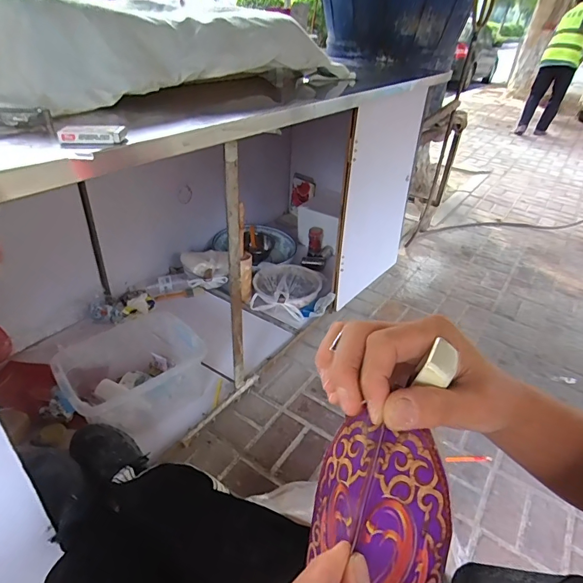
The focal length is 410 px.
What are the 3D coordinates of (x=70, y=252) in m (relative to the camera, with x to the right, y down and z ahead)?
(-0.657, -0.116, 1.223)

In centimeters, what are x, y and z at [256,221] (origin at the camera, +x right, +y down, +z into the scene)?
(-16.7, -33.4, 196.3)

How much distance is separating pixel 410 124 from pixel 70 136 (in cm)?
112.5

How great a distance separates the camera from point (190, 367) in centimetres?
105.3

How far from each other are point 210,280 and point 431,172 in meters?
1.860

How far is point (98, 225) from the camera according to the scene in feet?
4.261

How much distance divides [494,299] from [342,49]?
120.5 centimetres

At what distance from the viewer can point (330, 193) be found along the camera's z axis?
6.096ft

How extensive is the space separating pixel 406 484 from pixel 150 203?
136.5 centimetres

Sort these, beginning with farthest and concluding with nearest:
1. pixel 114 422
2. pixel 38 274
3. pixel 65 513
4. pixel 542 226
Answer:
pixel 542 226 > pixel 38 274 > pixel 114 422 > pixel 65 513

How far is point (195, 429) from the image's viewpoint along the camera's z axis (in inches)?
39.99

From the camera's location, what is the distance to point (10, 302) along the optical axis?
113.3 centimetres

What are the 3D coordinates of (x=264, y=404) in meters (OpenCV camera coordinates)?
(-0.084, 0.350, 1.270)

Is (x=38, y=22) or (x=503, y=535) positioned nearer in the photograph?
(x=38, y=22)

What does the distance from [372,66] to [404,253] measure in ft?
2.730

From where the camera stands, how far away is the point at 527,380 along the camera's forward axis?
4.695ft

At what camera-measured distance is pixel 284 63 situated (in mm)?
967

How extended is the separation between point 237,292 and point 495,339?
1105mm

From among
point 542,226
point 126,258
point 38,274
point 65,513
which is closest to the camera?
point 65,513

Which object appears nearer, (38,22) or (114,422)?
(38,22)

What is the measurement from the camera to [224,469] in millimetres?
1099

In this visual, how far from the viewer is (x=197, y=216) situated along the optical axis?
1.544m

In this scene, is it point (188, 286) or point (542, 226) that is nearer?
point (188, 286)
